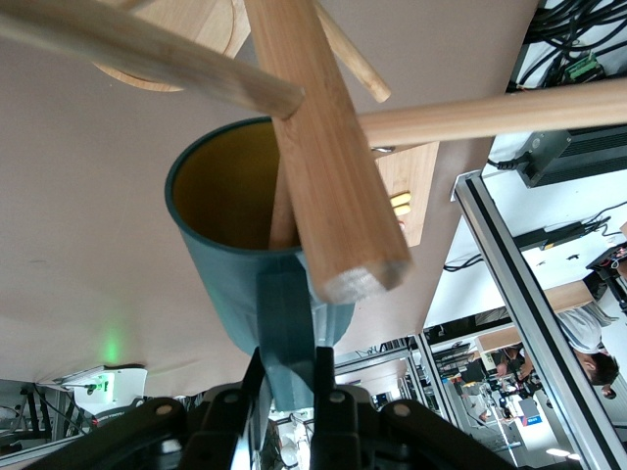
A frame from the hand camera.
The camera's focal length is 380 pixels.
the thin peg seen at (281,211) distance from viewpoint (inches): 5.3
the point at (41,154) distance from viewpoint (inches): 15.4
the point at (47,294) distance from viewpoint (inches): 25.3
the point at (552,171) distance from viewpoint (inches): 22.9
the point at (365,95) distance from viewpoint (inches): 16.8
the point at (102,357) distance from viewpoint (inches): 39.9
